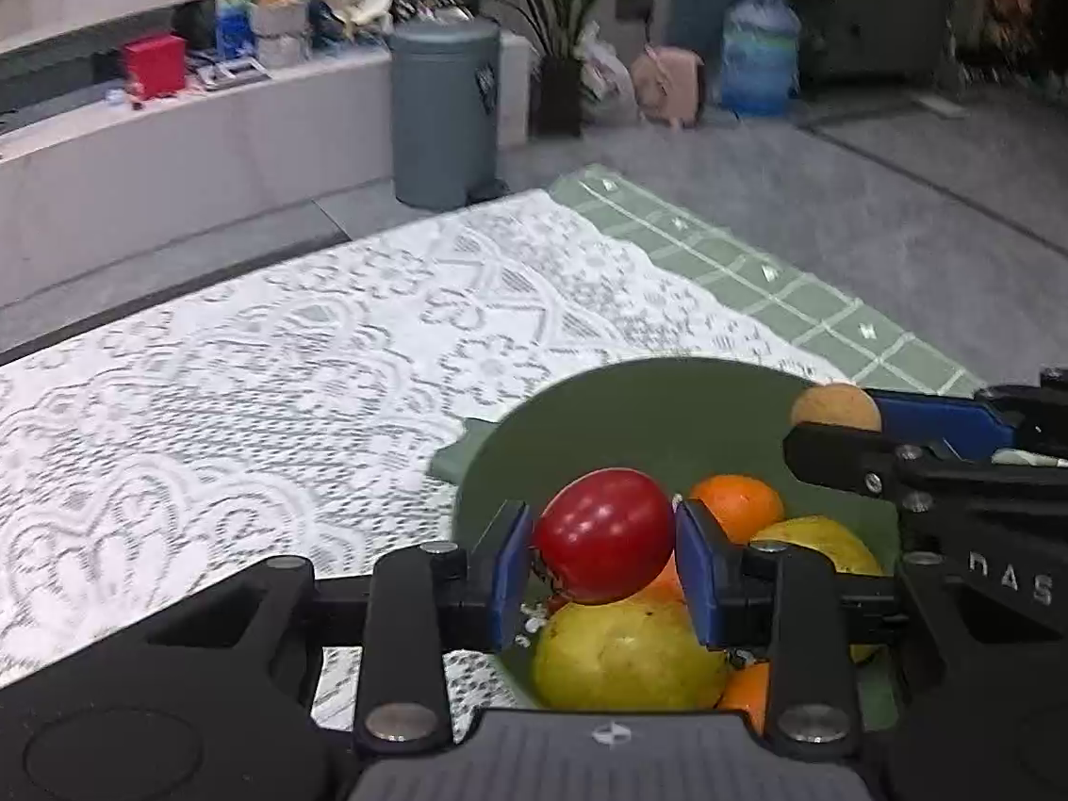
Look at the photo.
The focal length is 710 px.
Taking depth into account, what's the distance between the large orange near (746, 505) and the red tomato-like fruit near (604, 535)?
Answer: about 0.169 m
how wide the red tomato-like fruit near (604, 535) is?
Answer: about 0.030 m
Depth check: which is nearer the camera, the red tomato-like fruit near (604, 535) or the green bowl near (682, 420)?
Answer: the red tomato-like fruit
